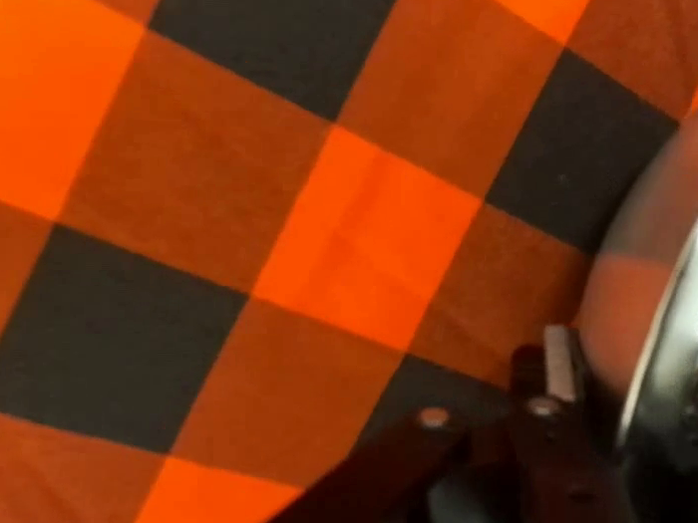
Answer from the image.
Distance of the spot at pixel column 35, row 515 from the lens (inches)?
6.4

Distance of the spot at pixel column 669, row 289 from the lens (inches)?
4.1

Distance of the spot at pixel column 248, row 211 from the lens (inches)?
6.3

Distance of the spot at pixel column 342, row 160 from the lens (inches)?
6.4

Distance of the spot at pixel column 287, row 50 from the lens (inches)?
6.0

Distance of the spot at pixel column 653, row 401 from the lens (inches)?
4.2

